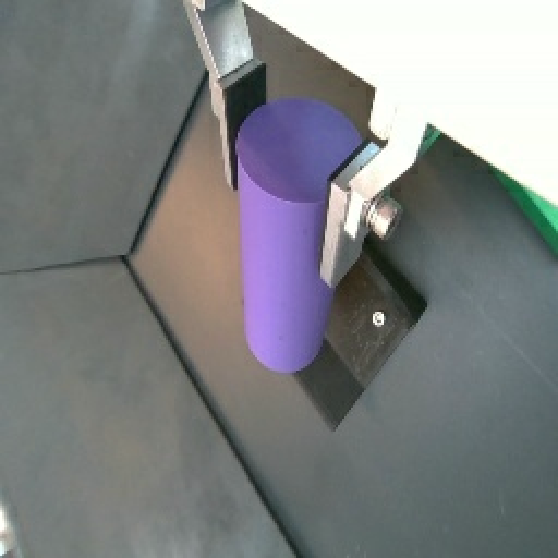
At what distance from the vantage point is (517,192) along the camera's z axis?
0.223 metres

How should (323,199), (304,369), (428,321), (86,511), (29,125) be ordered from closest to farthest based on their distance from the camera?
(323,199), (428,321), (304,369), (86,511), (29,125)

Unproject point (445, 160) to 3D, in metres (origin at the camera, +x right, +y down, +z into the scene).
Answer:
(0.135, -0.070, 0.264)

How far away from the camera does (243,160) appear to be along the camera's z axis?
0.123 m

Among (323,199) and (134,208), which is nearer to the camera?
(323,199)

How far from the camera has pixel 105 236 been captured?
430mm

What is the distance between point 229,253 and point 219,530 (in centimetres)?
21.4

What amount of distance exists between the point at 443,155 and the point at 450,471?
0.191 metres

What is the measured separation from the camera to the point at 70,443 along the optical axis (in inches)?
14.39

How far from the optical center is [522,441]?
9.80 inches

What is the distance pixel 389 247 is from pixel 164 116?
10.40 inches

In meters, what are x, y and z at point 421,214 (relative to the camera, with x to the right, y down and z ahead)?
(0.121, -0.039, 0.274)

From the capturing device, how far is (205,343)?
1.292 feet

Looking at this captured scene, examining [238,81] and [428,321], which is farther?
[428,321]

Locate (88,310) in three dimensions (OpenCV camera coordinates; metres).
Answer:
(-0.231, 0.030, 0.423)

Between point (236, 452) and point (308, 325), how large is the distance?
0.853 ft

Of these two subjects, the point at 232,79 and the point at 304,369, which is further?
the point at 304,369

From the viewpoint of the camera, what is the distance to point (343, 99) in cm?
30.0

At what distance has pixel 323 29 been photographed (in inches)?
2.82

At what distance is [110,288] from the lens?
17.14 inches

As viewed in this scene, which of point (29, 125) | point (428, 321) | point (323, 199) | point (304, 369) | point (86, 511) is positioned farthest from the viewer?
point (29, 125)

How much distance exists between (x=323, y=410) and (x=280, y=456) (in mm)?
93

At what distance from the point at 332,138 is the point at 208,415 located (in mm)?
312
